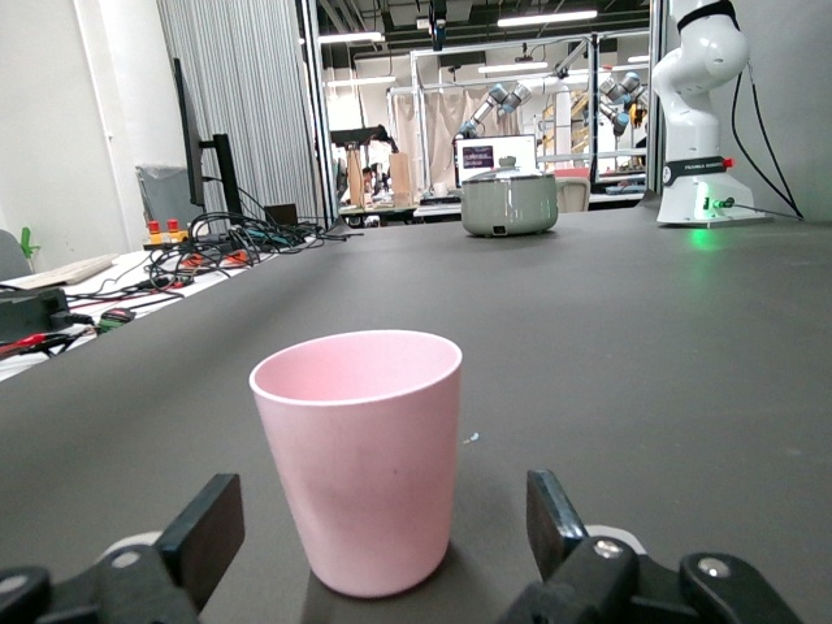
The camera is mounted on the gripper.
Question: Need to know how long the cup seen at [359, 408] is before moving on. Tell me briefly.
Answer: I'd guess 101 millimetres.

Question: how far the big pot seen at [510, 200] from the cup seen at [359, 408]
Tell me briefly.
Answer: approx 1120 millimetres

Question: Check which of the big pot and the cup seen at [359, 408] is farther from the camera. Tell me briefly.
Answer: The big pot is more distant.

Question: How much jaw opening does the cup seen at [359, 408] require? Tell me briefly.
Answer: Around 63 millimetres across.

